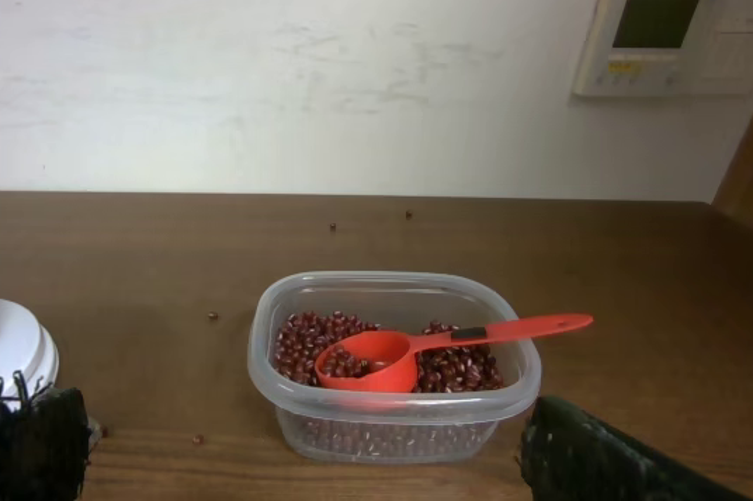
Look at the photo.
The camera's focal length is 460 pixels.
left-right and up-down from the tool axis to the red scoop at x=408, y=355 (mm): right: 53; down: 91
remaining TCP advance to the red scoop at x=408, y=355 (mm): 137
